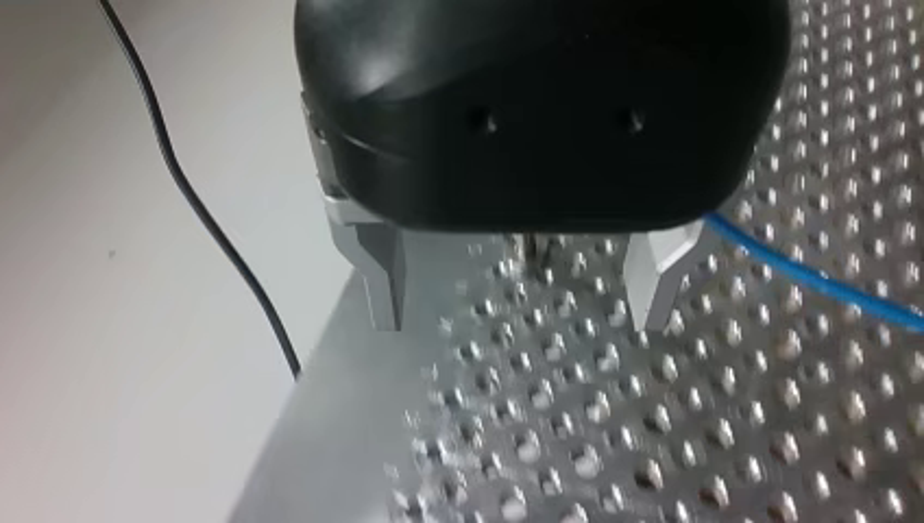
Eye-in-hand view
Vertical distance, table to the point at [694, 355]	0.0 centimetres
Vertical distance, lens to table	21.8 centimetres
